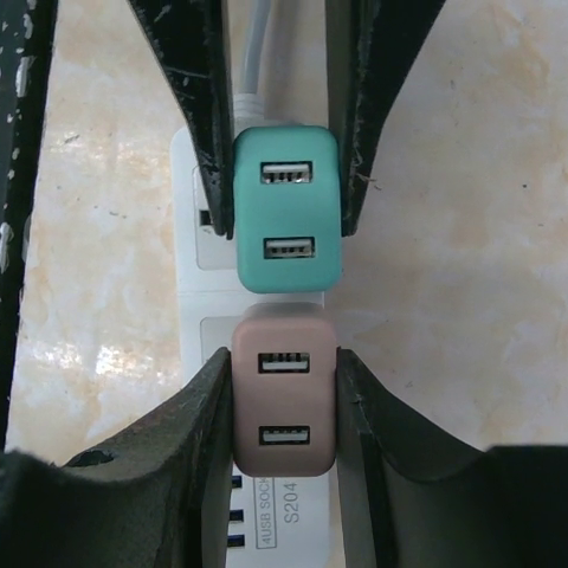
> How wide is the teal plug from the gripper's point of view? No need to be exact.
1in or so.
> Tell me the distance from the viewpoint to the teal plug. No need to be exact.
5in from the camera.
